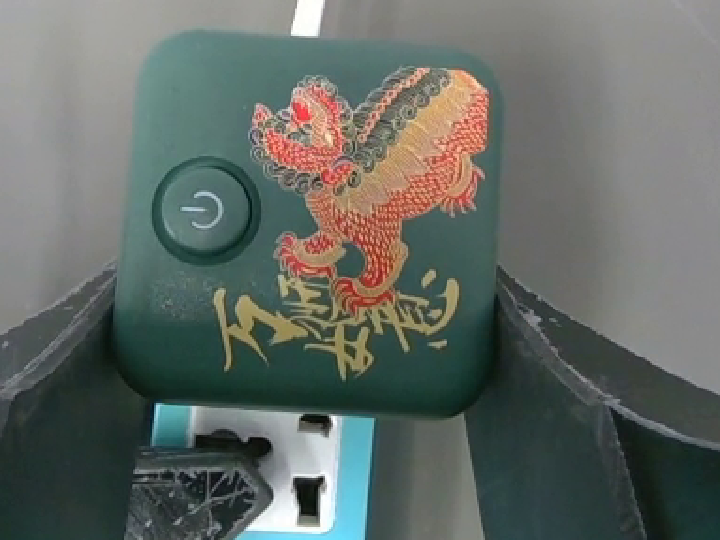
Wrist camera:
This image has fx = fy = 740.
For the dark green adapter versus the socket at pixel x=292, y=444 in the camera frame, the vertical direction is up.
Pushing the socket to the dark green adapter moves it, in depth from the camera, closer
